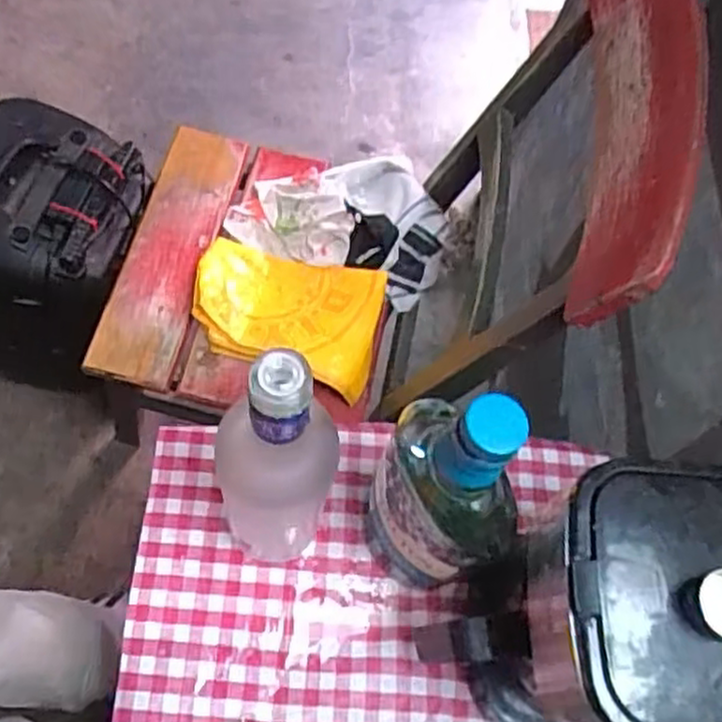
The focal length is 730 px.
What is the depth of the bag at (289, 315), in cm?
94.6
